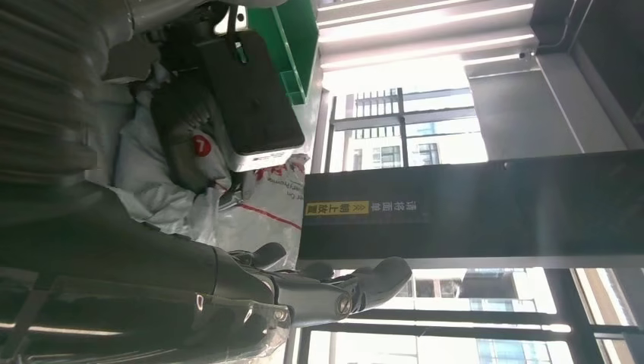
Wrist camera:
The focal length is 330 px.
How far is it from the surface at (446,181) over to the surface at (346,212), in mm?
145
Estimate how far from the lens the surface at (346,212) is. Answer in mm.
457
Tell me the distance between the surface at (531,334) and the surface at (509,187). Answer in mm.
2782
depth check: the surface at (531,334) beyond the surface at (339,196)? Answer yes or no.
Yes.
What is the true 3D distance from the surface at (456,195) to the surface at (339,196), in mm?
159
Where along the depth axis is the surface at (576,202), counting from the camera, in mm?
395
